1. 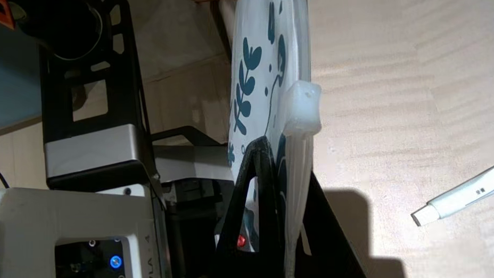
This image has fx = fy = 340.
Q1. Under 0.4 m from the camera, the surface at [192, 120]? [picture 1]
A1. No

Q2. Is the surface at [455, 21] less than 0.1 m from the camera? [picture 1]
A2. No

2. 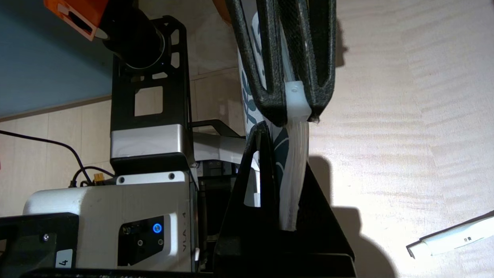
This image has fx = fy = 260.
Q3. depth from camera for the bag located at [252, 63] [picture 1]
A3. 0.131 m

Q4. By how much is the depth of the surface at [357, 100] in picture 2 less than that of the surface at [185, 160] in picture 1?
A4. 0.577 m

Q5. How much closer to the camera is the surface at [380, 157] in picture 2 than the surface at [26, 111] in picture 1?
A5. 0.948 m

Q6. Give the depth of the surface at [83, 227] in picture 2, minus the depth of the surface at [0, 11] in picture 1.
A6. -0.176 m

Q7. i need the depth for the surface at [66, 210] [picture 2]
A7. 0.213 m

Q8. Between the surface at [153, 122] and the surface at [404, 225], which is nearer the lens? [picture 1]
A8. The surface at [404, 225]

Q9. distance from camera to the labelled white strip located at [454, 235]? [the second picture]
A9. 0.192 m

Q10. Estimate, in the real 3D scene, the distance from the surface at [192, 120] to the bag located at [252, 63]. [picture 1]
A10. 1.003 m

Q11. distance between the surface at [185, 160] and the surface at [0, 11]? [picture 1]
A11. 0.485 m

